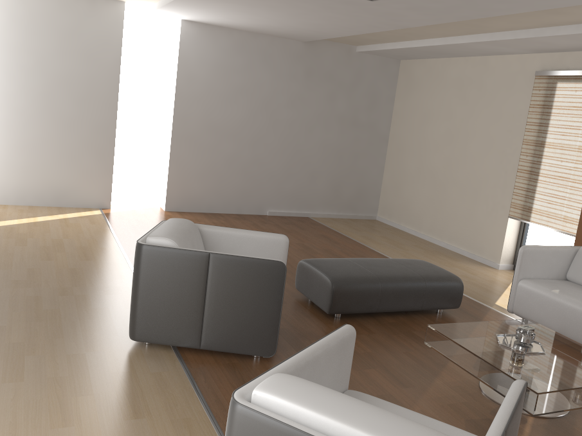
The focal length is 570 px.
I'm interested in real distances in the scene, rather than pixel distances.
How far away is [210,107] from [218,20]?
117 centimetres

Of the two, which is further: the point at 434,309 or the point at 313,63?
the point at 313,63

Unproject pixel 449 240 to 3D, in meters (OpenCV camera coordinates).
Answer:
(2.11, 0.30, 7.57)

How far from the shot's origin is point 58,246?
5.46 meters

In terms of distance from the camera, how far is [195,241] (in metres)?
3.79

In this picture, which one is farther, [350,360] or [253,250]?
[253,250]

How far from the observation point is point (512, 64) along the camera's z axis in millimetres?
6649

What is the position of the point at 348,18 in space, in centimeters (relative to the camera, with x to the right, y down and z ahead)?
(58, -199, 564)

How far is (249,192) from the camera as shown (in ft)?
26.8

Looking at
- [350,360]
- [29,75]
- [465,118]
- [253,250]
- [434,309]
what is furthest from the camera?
[465,118]

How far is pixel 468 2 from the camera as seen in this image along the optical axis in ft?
14.1

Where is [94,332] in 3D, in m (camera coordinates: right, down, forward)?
(-1.25, 0.73, 3.65)

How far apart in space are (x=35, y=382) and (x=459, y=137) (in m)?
6.01

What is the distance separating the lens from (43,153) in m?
6.96

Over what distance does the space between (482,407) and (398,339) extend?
96 cm

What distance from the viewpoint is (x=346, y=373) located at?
8.06 ft

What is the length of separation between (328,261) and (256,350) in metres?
1.48

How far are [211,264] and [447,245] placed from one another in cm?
490

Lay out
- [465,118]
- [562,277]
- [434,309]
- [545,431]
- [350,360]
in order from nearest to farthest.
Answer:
[350,360], [545,431], [434,309], [562,277], [465,118]

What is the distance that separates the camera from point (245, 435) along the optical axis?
1.70 m

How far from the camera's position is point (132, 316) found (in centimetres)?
345

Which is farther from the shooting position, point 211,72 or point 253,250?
point 211,72

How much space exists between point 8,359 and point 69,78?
4601 mm
